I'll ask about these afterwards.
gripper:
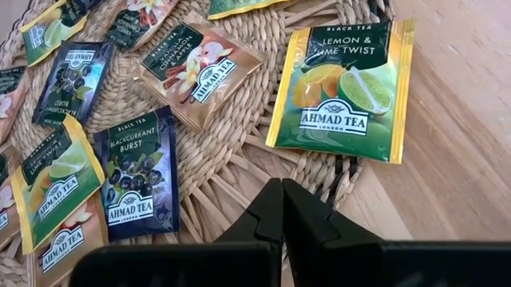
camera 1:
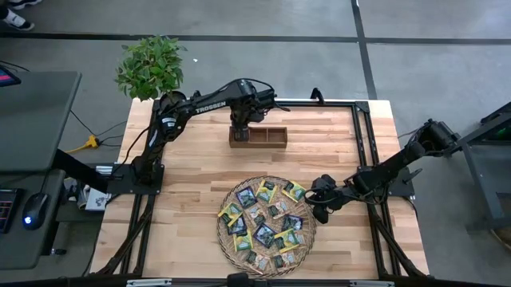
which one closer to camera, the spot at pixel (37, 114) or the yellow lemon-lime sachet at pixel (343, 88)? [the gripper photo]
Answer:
The yellow lemon-lime sachet at pixel (343, 88).
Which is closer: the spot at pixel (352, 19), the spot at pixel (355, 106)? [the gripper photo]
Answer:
The spot at pixel (355, 106).
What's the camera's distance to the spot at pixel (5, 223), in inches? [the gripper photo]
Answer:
About 7.0 inches.
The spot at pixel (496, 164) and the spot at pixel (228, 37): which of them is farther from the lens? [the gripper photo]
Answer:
The spot at pixel (228, 37).
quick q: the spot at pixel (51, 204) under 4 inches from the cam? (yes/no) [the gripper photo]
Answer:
No.
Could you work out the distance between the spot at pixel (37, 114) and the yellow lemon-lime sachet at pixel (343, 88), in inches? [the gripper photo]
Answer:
About 9.1 inches.
